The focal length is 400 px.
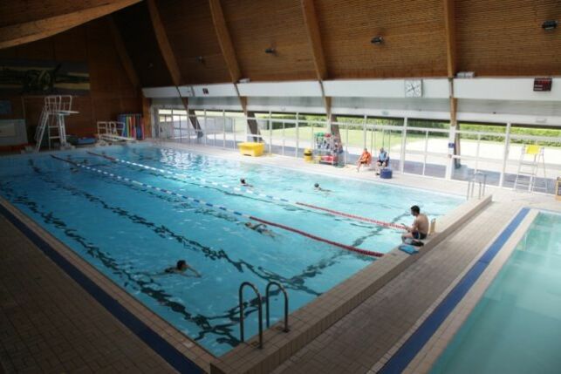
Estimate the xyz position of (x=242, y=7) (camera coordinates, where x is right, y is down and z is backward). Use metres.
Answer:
(-1.46, -7.01, -15.52)

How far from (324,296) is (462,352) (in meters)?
1.80

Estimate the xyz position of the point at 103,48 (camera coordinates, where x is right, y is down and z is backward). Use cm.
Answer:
(-1034, -810, -2322)

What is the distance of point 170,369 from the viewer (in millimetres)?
4277

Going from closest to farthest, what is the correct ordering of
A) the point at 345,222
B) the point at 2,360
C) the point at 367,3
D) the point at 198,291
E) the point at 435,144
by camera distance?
the point at 2,360
the point at 198,291
the point at 345,222
the point at 367,3
the point at 435,144

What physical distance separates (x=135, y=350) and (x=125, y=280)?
2579 mm

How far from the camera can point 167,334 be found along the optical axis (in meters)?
4.97

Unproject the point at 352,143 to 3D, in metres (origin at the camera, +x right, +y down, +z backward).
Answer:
(5.82, -3.55, -32.34)

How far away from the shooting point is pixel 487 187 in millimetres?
12727

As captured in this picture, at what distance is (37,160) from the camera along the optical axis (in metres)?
18.2

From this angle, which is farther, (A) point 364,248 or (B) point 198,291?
(A) point 364,248

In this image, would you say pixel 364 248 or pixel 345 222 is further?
pixel 345 222

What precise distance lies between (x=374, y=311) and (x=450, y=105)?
954cm

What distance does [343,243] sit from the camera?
28.5 ft

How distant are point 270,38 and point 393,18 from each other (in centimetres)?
523

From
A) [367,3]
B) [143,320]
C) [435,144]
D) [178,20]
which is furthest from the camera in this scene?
[435,144]

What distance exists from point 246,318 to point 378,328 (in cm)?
188

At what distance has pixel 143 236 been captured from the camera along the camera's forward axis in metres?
9.06

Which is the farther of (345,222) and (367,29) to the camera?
(367,29)

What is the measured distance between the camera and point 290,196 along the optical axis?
12305 mm

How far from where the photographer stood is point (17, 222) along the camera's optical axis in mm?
9359

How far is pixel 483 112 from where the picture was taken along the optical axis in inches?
488

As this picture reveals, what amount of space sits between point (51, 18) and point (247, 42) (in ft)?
32.7
